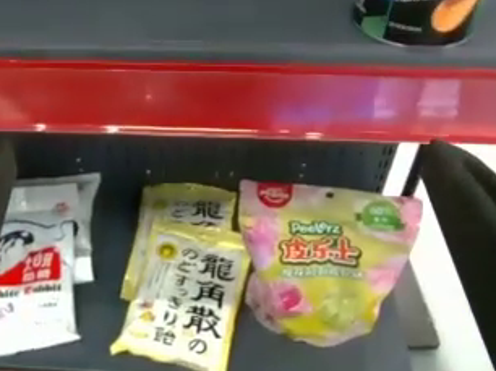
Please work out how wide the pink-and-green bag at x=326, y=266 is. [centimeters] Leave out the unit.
15.3
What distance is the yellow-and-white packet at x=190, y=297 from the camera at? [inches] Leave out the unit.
25.4
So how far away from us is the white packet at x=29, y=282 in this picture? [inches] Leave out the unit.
25.5
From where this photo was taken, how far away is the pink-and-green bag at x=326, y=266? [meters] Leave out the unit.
0.559
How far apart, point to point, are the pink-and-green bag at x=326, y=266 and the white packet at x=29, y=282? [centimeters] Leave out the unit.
34.8
